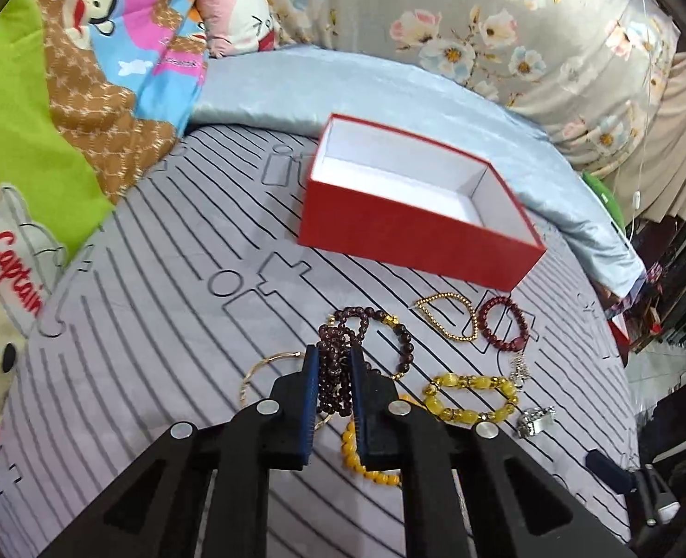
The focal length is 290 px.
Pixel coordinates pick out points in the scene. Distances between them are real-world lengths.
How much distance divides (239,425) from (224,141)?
380mm

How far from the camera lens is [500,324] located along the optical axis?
0.241 m

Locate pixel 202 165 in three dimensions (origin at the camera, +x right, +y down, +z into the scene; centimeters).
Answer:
(-16.6, -13.5, 29.1)

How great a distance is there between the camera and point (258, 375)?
0.546 ft

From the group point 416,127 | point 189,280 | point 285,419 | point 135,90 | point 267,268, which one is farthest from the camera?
point 416,127

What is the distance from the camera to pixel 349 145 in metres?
0.344

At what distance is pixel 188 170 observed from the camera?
0.281m

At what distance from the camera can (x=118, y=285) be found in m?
0.172

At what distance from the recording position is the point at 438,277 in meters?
0.258

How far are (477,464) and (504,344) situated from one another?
202 mm

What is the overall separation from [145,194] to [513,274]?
0.390 metres

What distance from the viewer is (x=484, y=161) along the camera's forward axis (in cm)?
34.1

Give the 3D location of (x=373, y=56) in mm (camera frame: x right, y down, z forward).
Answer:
(127, -869, 864)

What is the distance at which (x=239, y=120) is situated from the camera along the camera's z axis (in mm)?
352

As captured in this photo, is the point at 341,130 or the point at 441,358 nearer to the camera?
the point at 441,358

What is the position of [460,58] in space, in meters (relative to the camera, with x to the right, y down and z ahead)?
(0.476, -0.867, 0.806)

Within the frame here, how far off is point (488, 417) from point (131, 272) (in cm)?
29.9

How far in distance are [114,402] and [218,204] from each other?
19.9 cm

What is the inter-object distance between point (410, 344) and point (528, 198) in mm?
403

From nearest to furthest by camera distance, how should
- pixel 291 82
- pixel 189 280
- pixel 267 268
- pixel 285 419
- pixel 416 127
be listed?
pixel 285 419
pixel 189 280
pixel 267 268
pixel 416 127
pixel 291 82

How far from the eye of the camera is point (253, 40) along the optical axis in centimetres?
63.7

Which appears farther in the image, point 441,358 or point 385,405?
point 441,358

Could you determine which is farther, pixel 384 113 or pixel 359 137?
pixel 384 113
